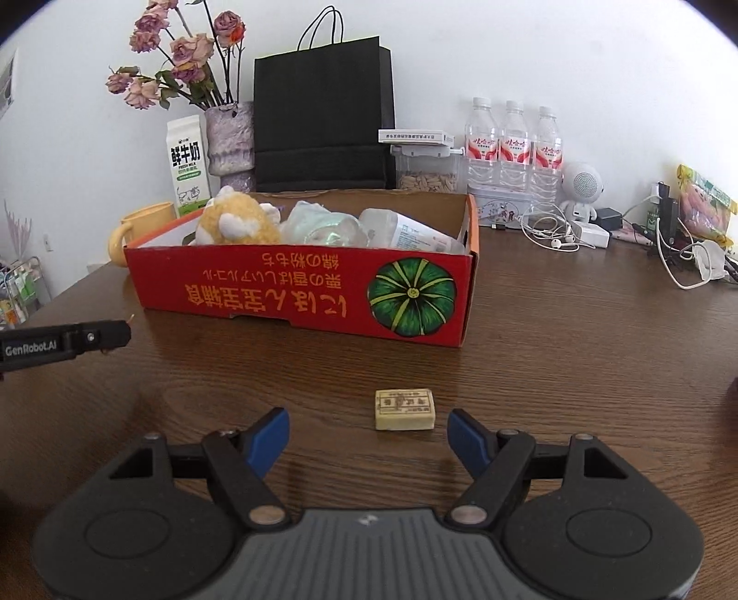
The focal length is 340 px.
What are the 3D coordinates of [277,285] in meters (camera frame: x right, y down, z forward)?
(-0.068, -0.035, 0.245)

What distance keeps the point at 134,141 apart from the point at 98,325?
0.95 meters

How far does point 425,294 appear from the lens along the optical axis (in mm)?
219

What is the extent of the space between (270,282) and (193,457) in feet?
0.59

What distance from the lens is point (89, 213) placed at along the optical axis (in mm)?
873

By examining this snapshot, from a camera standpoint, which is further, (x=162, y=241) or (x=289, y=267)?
(x=162, y=241)

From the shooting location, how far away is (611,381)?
199mm

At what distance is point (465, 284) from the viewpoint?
20.8 centimetres

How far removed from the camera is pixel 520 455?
0.08m

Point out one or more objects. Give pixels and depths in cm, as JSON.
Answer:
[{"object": "small yellow block", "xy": [405, 409], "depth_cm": 17.5}]

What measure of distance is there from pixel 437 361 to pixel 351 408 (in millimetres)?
70

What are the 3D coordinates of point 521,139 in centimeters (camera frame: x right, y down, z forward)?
(26.8, -34.0, 49.1)

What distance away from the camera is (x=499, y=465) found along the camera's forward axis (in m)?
0.07

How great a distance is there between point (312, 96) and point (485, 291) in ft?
1.50

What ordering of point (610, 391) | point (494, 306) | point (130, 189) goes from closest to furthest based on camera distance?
point (610, 391) → point (494, 306) → point (130, 189)

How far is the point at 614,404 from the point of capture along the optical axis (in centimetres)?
18.1

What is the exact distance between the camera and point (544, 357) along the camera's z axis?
0.23 m

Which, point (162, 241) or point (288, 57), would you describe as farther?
point (288, 57)
